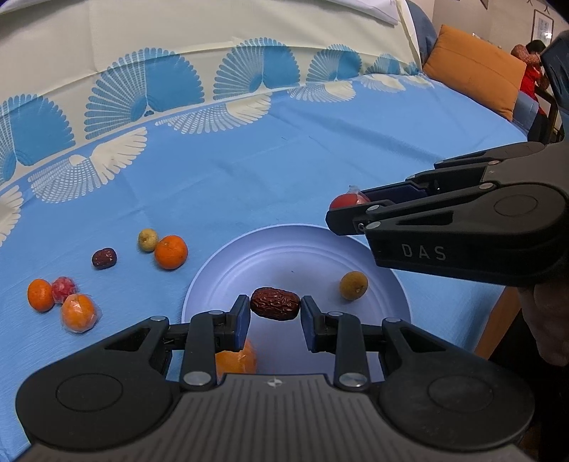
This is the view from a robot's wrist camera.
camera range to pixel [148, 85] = 17.0 in
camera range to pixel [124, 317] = 8.9 in
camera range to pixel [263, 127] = 18.8 in
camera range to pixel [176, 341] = 3.6 in
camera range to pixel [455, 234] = 2.8 in
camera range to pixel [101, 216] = 12.5 in
